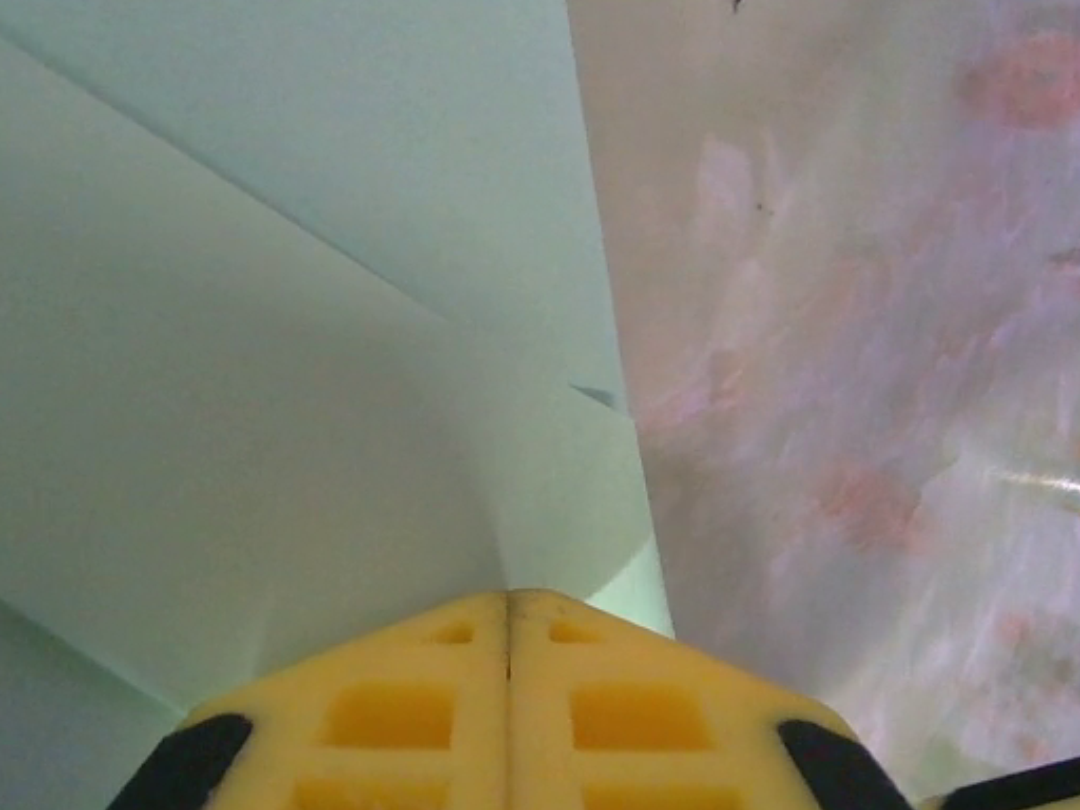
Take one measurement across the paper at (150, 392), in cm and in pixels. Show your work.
Physical span ≈ 3.5 cm
Edges: (18, 608), (264, 207)
Span in pixels = √((264 − 18)² + (608 − 207)²) = 470 px
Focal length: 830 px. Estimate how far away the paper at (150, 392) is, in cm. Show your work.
Distance = focal length × physical span ÷ span in pixels = 830 × 3.5 ÷ 470 = 6.2 cm
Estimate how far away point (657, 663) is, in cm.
7.3
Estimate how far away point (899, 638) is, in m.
0.184
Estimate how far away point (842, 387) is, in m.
0.145
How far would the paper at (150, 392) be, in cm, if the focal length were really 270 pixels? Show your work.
Distance = focal length × physical span ÷ span in pixels = 270 × 3.5 ÷ 470 = 2.0 cm
